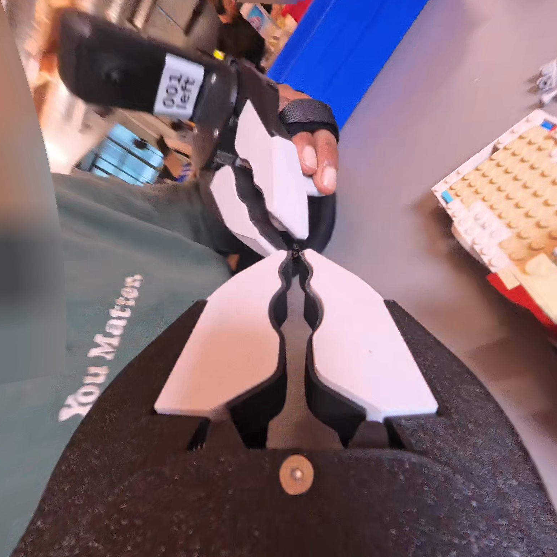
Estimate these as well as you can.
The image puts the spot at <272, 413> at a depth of 76 mm.
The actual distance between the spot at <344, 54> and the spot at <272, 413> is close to 434 mm.
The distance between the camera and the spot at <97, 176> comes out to 363 mm.
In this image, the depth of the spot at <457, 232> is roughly 147 mm.
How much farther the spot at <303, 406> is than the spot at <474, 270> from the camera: 58 mm.
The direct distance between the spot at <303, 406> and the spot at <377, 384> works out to 160 mm.
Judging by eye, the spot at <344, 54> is 356 mm from the camera.
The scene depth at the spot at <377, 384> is 68 mm.
